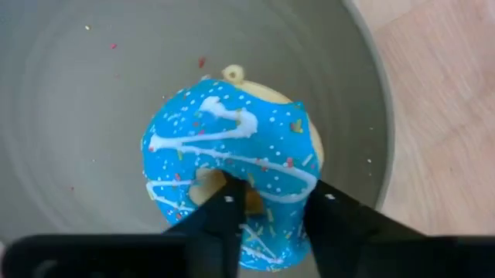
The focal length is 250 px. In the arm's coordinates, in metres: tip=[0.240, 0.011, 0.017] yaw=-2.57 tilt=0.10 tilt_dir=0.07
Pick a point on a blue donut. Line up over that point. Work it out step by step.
Blue donut: pixel (231, 161)
Spot straight below the gripper: (273, 181)
Error right in the picture ~ -0.015 m
Error up in the picture ~ 0.017 m
Picture right, in the arm's axes = (cos(yaw), sin(yaw)) = (cos(-2.57), sin(-2.57)) = (-0.841, -0.541)
Picture up, in the arm's axes = (-sin(yaw), cos(yaw)) = (0.541, -0.841)
Move = error right * picture right + error up * picture up = -0.015 * (-0.841, -0.541) + 0.017 * (0.541, -0.841) = (0.022, -0.006) m
Goal = tip + move = (0.240, 0.011) + (0.022, -0.006) = (0.262, 0.005) m
Length of the move = sqrt(0.022**2 + (-0.006)**2) = 0.023 m
Lined up already (within 0.02 m)? 0.023 >= 0.02, so no
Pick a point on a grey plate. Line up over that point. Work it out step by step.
Grey plate: pixel (77, 116)
Spot straight below the gripper: (273, 181)
Error right in the picture ~ -0.099 m
Error up in the picture ~ 0.023 m
Picture right, in the arm's axes = (cos(yaw), sin(yaw)) = (cos(-2.57), sin(-2.57)) = (-0.841, -0.541)
Picture up, in the arm's axes = (-sin(yaw), cos(yaw)) = (0.541, -0.841)
Move = error right * picture right + error up * picture up = -0.099 * (-0.841, -0.541) + 0.023 * (0.541, -0.841) = (0.096, 0.034) m
Goal = tip + move = (0.240, 0.011) + (0.096, 0.034) = (0.336, 0.045) m
Length of the move = sqrt(0.096**2 + 0.034**2) = 0.102 m
Lined up already (within 0.02 m)? 0.102 >= 0.02, so no
